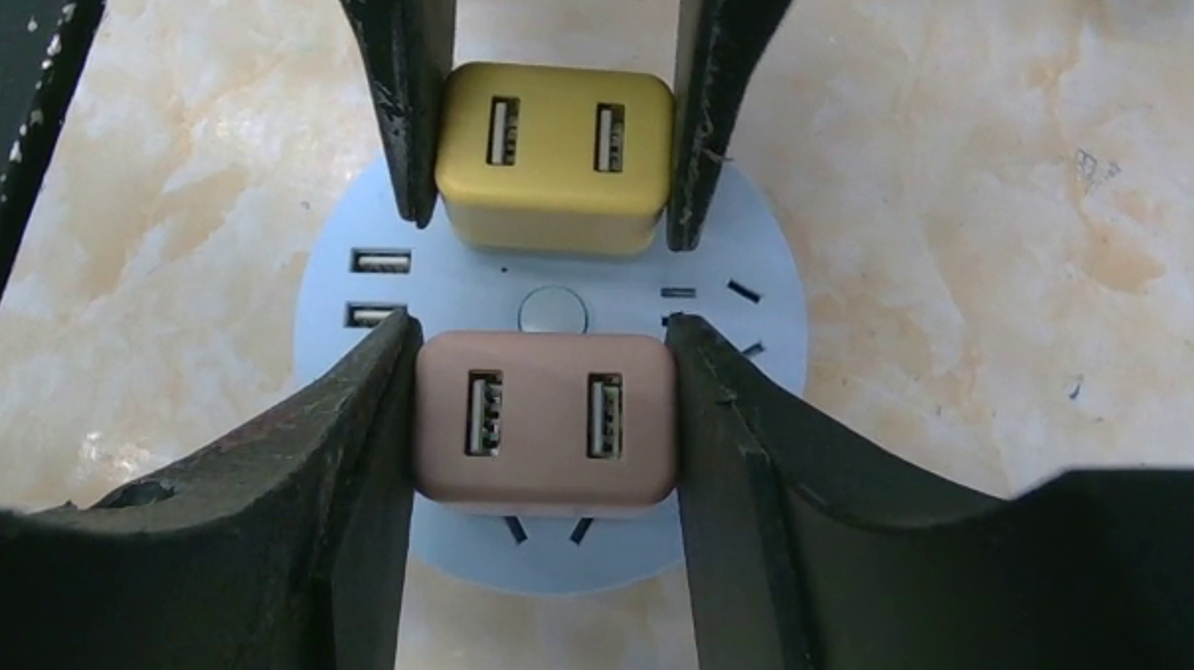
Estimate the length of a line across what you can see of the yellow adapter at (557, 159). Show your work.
True span ≈ 3.8 cm
Edge pixels: (440, 151), (668, 167)
Span in pixels = √((668 − 440)² + (167 − 151)²) = 229 px
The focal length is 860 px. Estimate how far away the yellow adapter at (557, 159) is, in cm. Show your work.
Depth = focal length × true span / span in pixels = 860 × 3.8 / 229 = 14.3 cm
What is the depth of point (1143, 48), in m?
0.228
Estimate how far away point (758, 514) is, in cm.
8.4
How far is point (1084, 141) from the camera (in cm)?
22.4
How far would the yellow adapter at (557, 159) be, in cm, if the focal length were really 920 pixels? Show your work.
Depth = focal length × true span / span in pixels = 920 × 3.8 / 229 = 15.3 cm
